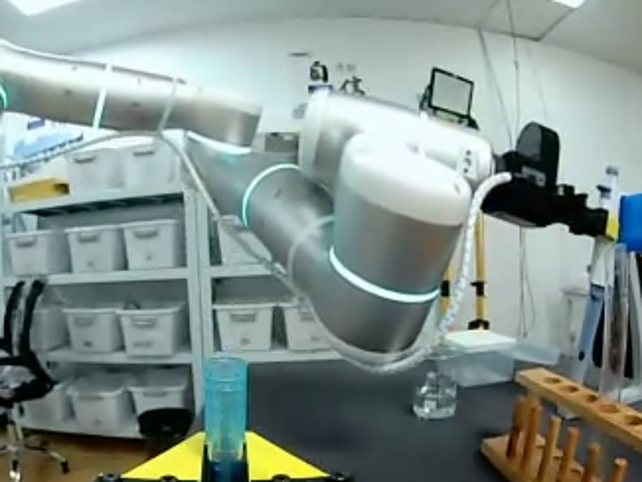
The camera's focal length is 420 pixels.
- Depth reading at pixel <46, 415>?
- 177.9 centimetres.
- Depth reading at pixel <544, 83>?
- 278.6 centimetres.
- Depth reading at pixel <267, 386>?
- 66.8 centimetres.
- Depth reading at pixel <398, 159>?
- 30.3 centimetres.
